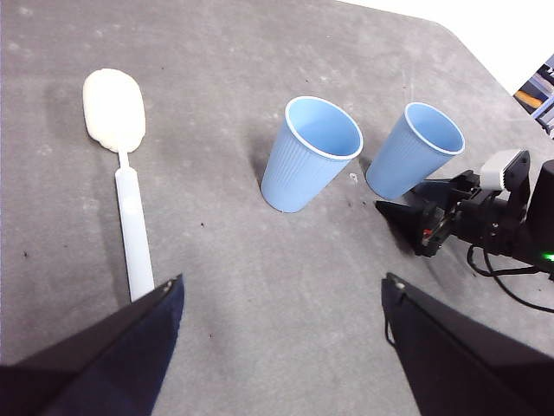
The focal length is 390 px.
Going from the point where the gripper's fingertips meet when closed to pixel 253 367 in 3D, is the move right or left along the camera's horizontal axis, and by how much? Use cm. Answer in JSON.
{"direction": "left", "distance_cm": 2.5}

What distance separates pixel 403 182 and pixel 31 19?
0.486 meters

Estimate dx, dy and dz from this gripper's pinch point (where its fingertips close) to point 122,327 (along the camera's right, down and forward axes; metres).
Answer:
(-0.038, 0.001, -0.039)

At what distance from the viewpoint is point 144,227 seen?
34.1 cm

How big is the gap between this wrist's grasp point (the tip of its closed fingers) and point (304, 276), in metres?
0.269

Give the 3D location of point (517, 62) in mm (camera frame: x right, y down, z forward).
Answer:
(840, -525, 1418)

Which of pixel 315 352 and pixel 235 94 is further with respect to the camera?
pixel 235 94

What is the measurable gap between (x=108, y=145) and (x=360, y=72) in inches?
19.02

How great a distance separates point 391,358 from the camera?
38.1 cm

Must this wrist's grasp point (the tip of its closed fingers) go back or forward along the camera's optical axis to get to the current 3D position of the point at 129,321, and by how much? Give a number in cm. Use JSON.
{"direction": "back", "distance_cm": 3.5}

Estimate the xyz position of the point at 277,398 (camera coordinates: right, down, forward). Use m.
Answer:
(-0.005, 0.152, 0.317)

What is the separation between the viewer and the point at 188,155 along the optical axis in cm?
43.3

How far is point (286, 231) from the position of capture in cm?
42.3

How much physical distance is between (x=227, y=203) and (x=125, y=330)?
1.067 ft

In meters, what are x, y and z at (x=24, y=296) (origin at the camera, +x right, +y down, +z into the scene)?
(-0.189, 0.064, 0.289)

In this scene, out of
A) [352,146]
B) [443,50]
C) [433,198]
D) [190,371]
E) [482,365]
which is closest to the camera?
[482,365]

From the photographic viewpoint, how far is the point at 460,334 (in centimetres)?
8.9

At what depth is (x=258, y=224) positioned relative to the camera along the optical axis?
41.3 cm

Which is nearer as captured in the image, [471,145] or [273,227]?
[273,227]

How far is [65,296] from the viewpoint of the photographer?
30.0 centimetres

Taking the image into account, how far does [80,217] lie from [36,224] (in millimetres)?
33

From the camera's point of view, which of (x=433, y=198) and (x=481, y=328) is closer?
(x=481, y=328)

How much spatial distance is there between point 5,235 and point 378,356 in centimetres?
33.8

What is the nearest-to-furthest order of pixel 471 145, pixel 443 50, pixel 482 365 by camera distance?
pixel 482 365 < pixel 471 145 < pixel 443 50

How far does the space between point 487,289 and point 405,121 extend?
0.236 m

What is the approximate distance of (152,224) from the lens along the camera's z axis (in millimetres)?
366

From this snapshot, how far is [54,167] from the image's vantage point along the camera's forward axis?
14.21 inches
